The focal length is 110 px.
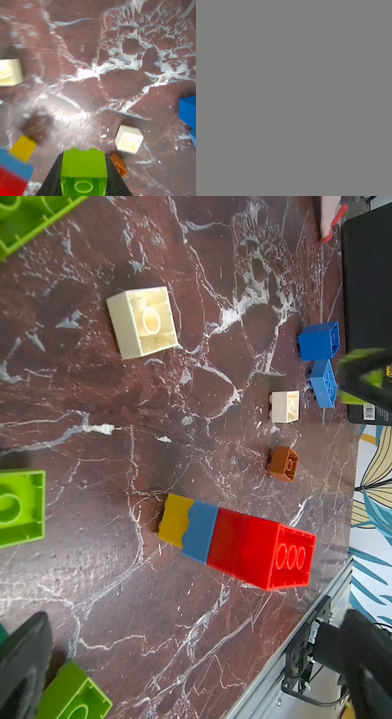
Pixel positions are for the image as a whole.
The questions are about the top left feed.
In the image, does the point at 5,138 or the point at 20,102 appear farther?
the point at 5,138

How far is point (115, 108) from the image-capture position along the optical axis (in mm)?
189

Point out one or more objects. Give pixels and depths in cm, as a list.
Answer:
- lime green square lego brick [83, 167]: 7.5 cm

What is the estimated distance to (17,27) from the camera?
13.6 centimetres

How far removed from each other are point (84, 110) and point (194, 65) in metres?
0.169

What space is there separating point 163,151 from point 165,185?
93mm

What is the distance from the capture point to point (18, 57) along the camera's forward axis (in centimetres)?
14.8

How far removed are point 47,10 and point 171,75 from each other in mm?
192

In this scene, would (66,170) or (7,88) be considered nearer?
(66,170)

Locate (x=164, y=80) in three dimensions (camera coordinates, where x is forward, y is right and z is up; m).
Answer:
(0.179, 0.096, 0.025)

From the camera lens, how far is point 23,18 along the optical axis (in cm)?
13.3

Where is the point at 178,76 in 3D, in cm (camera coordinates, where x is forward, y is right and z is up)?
(17.9, 11.6, 2.9)

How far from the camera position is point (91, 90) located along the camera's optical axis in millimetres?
175

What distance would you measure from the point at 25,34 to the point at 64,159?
0.158 m

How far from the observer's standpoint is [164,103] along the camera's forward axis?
193 mm

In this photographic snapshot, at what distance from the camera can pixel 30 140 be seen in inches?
7.68

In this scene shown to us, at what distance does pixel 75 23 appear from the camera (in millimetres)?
142
